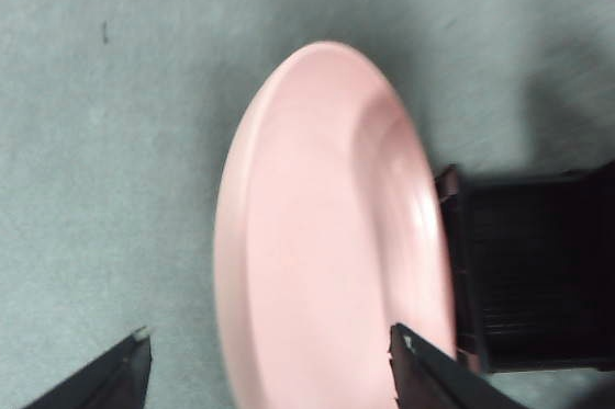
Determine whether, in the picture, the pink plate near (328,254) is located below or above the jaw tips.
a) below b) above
b) above

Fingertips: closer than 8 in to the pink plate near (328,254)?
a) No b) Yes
b) Yes

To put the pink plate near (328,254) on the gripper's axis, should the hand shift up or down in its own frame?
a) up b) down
b) down

